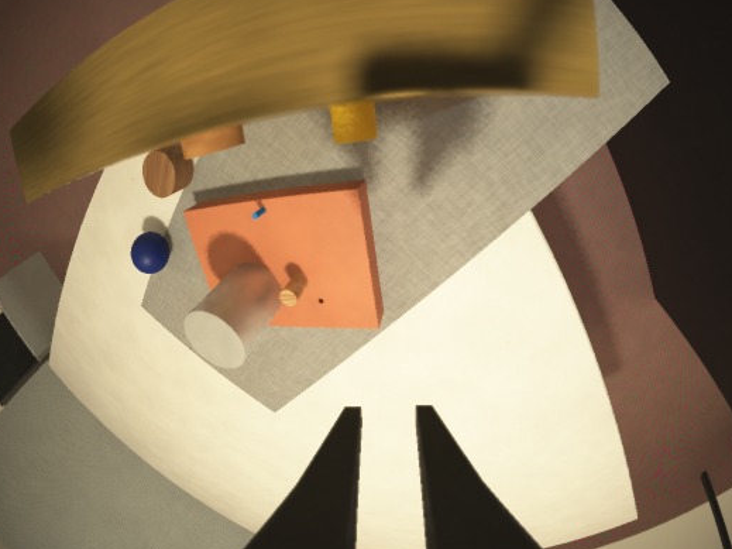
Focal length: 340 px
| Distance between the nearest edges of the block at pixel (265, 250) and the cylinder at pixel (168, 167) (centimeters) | 2 cm |
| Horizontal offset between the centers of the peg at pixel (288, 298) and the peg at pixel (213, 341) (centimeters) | 4 cm |
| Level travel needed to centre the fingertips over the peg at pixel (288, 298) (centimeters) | 8 cm |
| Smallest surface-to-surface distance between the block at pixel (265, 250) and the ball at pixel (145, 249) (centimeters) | 5 cm |
